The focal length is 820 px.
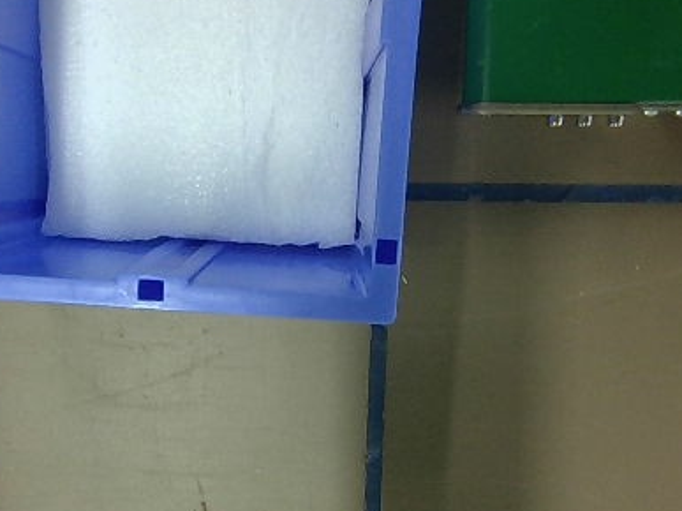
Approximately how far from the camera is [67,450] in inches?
18.80

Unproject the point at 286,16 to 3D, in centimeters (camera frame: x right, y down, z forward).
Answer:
(-2.8, -12.1, 42.3)

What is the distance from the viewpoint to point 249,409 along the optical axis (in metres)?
0.478

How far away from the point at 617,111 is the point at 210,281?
205mm

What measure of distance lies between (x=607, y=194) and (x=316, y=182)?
16.6 cm

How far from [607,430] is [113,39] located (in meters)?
0.354

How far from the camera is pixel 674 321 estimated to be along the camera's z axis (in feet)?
1.580

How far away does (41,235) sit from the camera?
42.7 centimetres

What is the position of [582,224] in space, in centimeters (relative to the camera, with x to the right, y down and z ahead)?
(13.6, -1.7, 47.3)

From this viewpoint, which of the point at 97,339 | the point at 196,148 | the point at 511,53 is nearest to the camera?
the point at 511,53

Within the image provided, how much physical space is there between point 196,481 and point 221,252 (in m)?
0.155

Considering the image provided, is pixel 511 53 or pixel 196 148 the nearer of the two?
pixel 511 53

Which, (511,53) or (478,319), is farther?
(478,319)

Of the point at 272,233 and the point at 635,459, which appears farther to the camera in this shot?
the point at 635,459

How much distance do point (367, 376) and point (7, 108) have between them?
24.3 centimetres

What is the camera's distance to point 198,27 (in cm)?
42.2

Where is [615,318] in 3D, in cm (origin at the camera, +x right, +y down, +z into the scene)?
(15.8, 3.6, 48.0)

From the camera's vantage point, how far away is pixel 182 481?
0.482 meters

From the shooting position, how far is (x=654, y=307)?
0.480m

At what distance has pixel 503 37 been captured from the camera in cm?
38.9

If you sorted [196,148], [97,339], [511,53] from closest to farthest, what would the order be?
1. [511,53]
2. [196,148]
3. [97,339]

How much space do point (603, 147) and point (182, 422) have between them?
0.287 m

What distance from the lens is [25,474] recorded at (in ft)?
1.569
